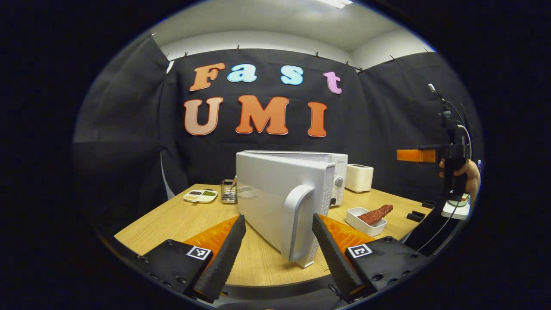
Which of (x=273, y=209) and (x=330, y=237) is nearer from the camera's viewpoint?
(x=330, y=237)

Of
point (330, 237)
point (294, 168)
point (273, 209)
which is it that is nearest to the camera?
point (330, 237)

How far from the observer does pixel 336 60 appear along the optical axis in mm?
1063

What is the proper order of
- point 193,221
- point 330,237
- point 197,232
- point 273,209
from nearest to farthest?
point 330,237 → point 273,209 → point 197,232 → point 193,221

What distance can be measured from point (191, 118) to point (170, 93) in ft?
1.276

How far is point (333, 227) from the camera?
0.109 metres

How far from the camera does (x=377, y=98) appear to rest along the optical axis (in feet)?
2.912

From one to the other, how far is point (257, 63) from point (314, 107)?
66.3cm

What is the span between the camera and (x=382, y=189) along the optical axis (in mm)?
849

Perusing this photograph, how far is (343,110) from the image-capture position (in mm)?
1063

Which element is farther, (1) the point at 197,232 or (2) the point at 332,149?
(2) the point at 332,149

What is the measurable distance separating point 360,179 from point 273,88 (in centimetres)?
93.9

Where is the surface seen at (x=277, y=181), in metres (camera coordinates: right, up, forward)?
(0.005, -0.051, 0.251)

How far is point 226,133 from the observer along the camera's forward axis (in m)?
0.905

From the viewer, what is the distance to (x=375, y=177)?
0.902m

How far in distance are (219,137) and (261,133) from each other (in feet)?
0.968

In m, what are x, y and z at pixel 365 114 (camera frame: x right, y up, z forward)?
(0.893, 0.485, 1.087)

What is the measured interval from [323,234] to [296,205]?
0.218 feet

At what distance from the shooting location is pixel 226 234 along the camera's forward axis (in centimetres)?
10.0

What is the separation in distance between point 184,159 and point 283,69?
115.4 cm

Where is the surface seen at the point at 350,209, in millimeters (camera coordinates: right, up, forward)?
(260, -203, 391)

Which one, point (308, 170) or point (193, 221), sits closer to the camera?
point (308, 170)

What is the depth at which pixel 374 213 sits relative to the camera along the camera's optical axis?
0.313 meters
